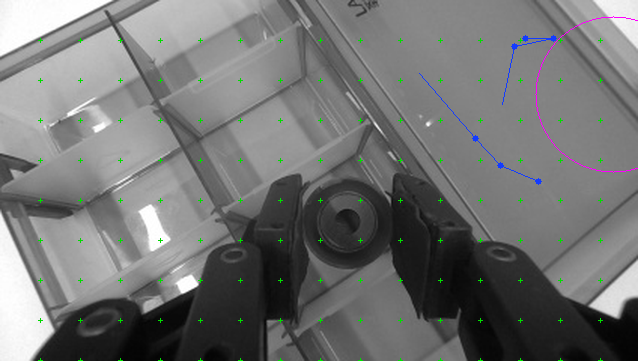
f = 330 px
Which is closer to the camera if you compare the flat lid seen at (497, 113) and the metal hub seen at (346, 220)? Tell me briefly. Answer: The metal hub sits closer.
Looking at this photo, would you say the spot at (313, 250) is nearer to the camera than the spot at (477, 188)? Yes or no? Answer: Yes.
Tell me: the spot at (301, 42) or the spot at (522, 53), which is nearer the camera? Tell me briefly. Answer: The spot at (301, 42), it seems.
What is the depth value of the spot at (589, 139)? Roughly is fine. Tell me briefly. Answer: Close to 16 cm.
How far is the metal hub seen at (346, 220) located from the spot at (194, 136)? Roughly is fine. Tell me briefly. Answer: 10 cm
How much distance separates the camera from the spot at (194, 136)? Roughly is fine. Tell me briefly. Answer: The depth is 15 cm.
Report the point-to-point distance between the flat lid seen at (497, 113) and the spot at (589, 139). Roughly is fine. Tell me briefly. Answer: Looks like 5 cm.
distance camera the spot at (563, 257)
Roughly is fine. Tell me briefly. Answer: The depth is 15 cm.
